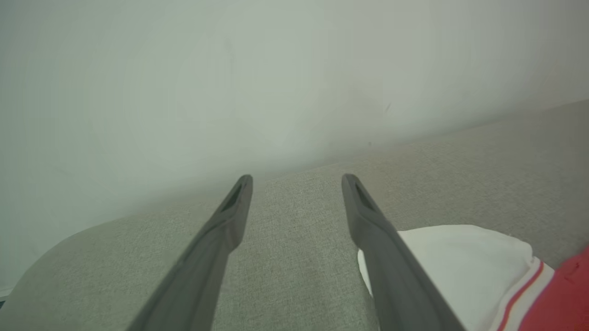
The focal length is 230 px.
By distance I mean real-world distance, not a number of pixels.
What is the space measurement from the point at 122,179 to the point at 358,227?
43.3 centimetres

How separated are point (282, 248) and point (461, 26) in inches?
18.36

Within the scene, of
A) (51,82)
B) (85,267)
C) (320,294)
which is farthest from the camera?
(51,82)

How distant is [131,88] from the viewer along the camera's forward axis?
11.64 inches

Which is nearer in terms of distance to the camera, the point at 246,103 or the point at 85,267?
the point at 85,267

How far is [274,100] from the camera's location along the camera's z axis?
0.362 m

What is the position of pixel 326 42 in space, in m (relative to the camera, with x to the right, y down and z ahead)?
(0.044, -0.197, 0.328)

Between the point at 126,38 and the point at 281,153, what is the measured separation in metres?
0.277

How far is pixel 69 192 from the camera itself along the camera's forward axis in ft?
1.179

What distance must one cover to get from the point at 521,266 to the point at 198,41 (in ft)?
1.389

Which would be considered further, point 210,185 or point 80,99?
point 210,185

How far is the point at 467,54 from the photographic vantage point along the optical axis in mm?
404

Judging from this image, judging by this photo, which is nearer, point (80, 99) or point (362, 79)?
point (80, 99)

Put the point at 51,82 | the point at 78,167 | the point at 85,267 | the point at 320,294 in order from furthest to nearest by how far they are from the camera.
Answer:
the point at 78,167 → the point at 51,82 → the point at 85,267 → the point at 320,294

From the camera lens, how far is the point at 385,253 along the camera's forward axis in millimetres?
68

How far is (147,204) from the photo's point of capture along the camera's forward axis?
41.7 cm

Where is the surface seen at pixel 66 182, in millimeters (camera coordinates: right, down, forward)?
(-380, 12, 347)

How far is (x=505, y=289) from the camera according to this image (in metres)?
0.173

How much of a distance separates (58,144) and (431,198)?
0.517 m

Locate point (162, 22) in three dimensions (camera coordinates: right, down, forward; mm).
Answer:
(-165, -187, 262)

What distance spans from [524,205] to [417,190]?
11.4 centimetres

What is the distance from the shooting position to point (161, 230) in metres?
0.263

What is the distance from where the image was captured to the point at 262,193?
0.956ft
